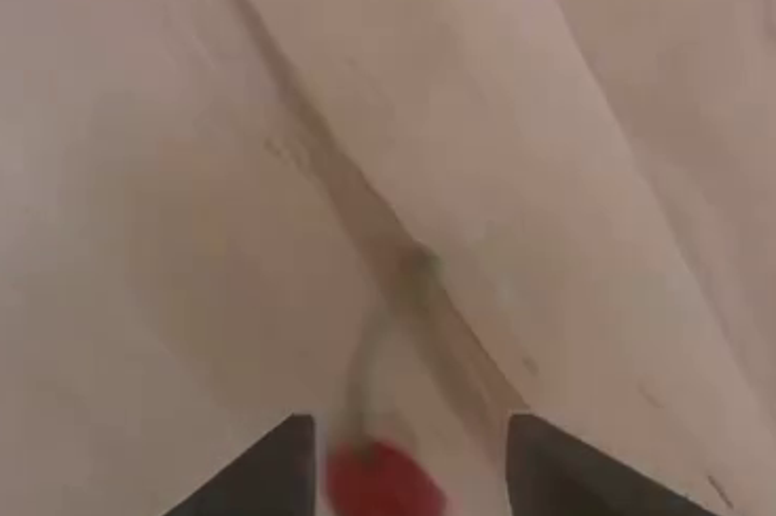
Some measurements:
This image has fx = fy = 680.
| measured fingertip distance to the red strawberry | 29 millimetres |
